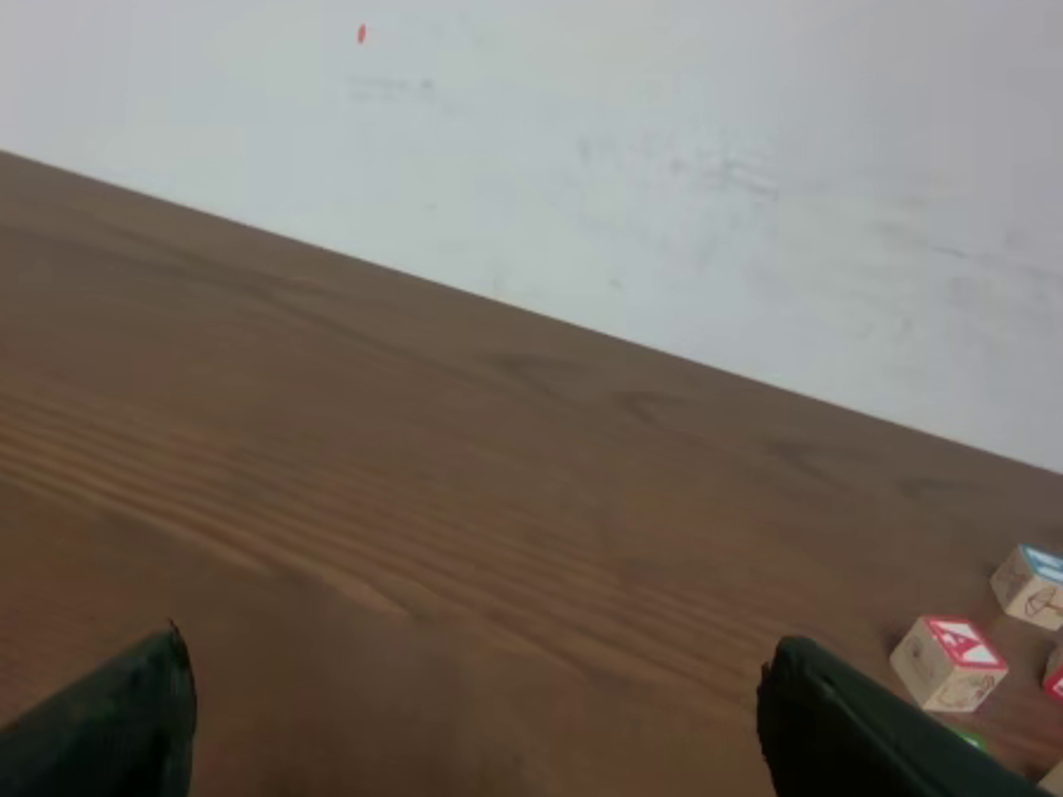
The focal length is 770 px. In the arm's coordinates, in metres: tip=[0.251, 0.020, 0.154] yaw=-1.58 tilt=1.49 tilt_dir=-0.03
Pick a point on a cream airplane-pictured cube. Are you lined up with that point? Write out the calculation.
Cream airplane-pictured cube: at (952, 670)
Going straight down, the gripper lands: below the image
Gap right in the image ≈ 0.250 m
Gap up in the image ≈ 0.160 m
Image right, in the arm's axes = (cos(yaw), sin(yaw)) = (cos(-1.58), sin(-1.58)) = (-0.009, -1.000)
Image up, in the arm's axes = (-sin(yaw), cos(yaw)) = (1.000, -0.009)
Move = gap right * image right + gap up * image up = 0.250 * (-0.009, -1.000) + 0.160 * (1.000, -0.009) = (0.158, -0.251) m
New position = tip + move = (0.251, 0.020) + (0.158, -0.251) = (0.409, -0.231) m
Distance to move = sqrt(0.158^2 + (-0.251)^2) = 0.297 m
Lined up (within 0.02 m)? 0.297 >= 0.02, so no
